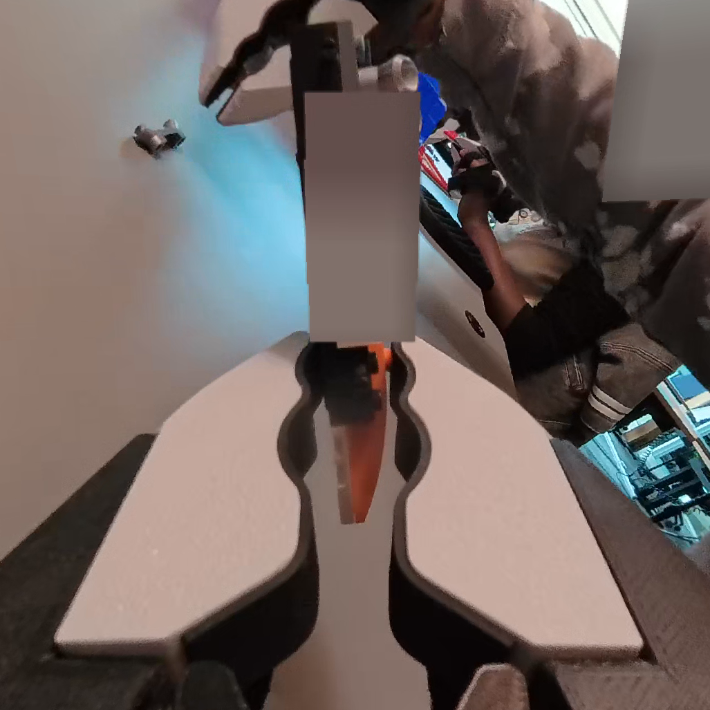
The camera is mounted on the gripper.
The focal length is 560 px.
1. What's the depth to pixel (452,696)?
~0.197 m.
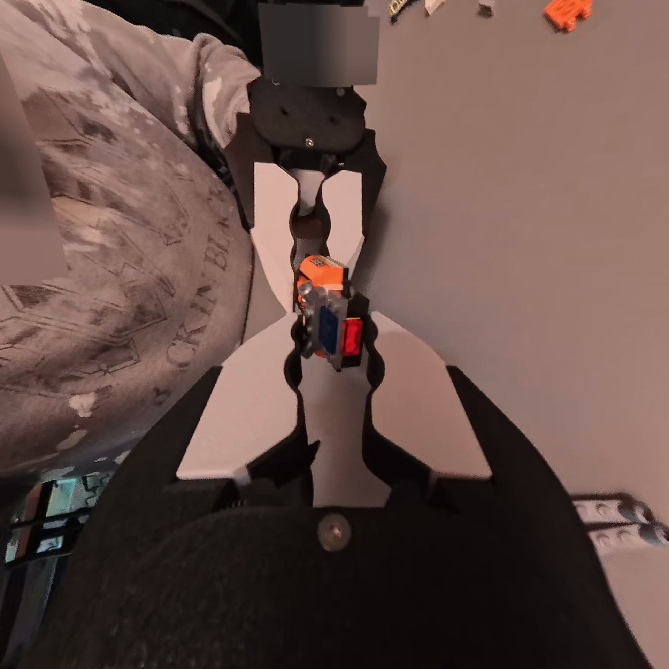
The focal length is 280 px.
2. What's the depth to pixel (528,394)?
~0.156 m.
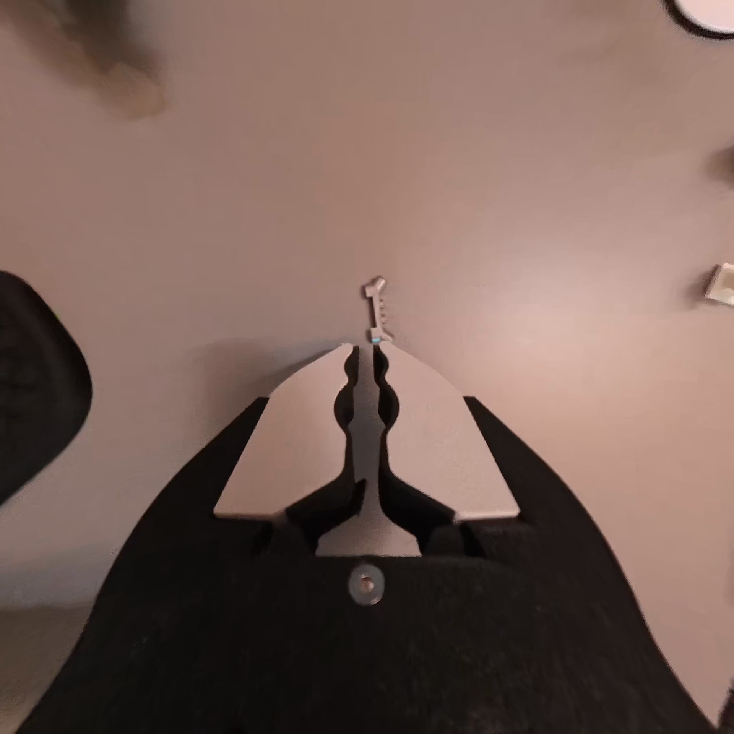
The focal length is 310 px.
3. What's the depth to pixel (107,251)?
~0.185 m.
